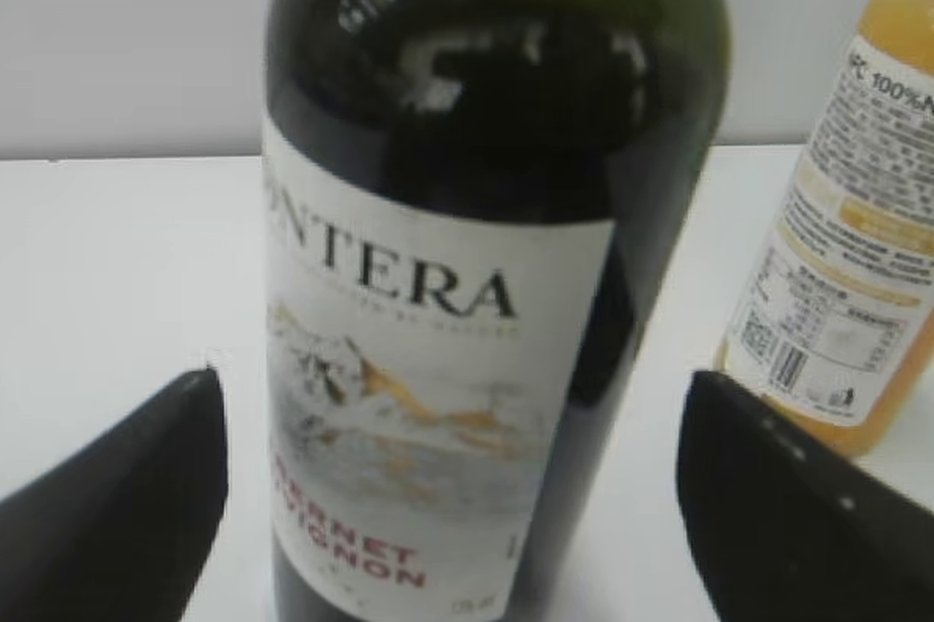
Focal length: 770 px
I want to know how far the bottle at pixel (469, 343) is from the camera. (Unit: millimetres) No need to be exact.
89 millimetres
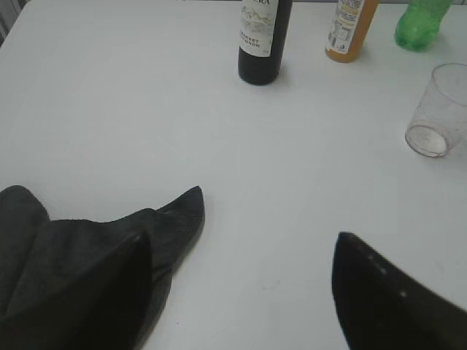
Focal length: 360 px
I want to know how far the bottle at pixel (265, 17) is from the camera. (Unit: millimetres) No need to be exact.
392 millimetres
